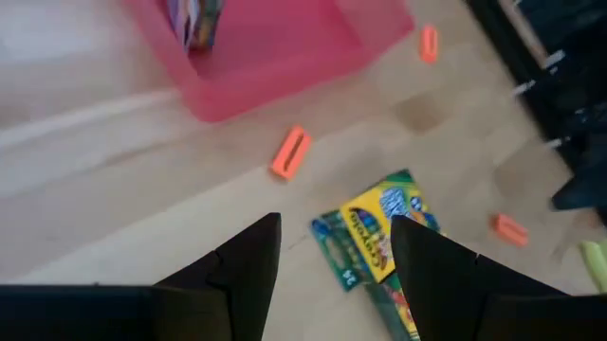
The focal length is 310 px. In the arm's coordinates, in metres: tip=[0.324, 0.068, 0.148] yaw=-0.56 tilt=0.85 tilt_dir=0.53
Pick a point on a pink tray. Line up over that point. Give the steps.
Pink tray: at (291, 43)
Going straight down, the gripper lands at: (225, 265)
Offset right in the picture ~ 0.049 m
Offset up in the picture ~ 0.237 m
Picture right, in the arm's axes = (cos(yaw), sin(yaw)) = (cos(-0.56), sin(-0.56)) = (0.847, -0.531)
Picture up, in the arm's axes = (-sin(yaw), cos(yaw)) = (0.531, 0.847)
Move = offset right * picture right + offset up * picture up = 0.049 * (0.847, -0.531) + 0.237 * (0.531, 0.847) = (0.167, 0.175) m
Target = tip + move = (0.324, 0.068) + (0.167, 0.175) = (0.491, 0.243) m
Length of the move = sqrt(0.167**2 + 0.175**2) = 0.242 m
Lined up to begin with (within 0.02 m)? 0.242 >= 0.02, so no
